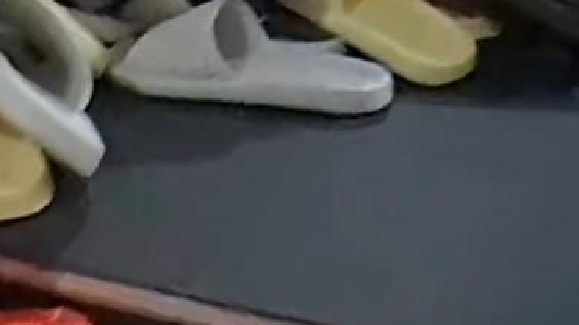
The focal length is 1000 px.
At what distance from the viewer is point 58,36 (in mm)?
814

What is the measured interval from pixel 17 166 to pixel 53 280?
13.3cm

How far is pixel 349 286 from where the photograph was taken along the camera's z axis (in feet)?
4.149

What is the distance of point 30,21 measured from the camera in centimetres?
80.4

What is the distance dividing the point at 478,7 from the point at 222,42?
0.900ft

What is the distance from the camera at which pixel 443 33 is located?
3.020ft

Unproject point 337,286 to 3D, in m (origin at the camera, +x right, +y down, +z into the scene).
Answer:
(0.057, 0.151, 1.219)

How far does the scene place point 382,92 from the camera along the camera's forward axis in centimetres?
86.3

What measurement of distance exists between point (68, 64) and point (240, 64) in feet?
0.495

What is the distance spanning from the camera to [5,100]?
0.654 m

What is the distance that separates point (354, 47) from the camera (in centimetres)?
93.0

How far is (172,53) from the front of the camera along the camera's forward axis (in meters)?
0.856

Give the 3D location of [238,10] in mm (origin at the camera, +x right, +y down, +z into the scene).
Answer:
(-47, -139, 918)

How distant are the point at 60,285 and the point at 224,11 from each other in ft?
1.259

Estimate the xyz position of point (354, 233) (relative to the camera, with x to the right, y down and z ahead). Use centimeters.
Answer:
(7.5, 8.3, 117.8)

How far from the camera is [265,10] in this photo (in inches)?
36.80
